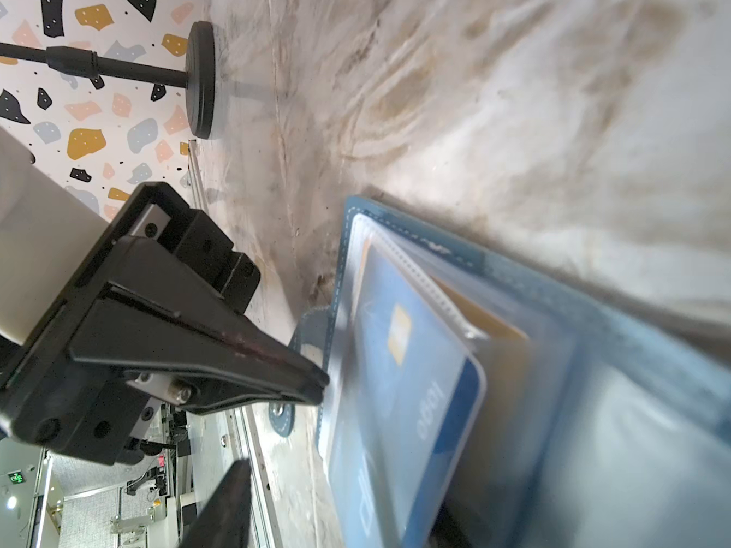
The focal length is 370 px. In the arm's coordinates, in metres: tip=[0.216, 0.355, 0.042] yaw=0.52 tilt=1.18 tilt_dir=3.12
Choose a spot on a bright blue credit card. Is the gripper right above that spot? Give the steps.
Bright blue credit card: at (413, 376)
Spot straight below the gripper: (351, 472)
Offset right in the image ≈ 0.027 m
Offset up in the image ≈ 0.029 m
Image right, in the arm's axes = (cos(yaw), sin(yaw)) = (cos(0.52), sin(0.52)) = (0.868, 0.497)
Image up, in the arm's axes = (-sin(yaw), cos(yaw)) = (-0.497, 0.868)
Move = offset right × image right + offset up × image up = 0.027 × (0.868, 0.497) + 0.029 × (-0.497, 0.868) = (0.009, 0.039) m
New position = tip + move = (0.216, 0.355) + (0.009, 0.039) = (0.225, 0.394) m
Length of the move = √(0.009² + 0.039²) = 0.040 m
Lined up (within 0.02 m)? 0.040 ≥ 0.02, so no
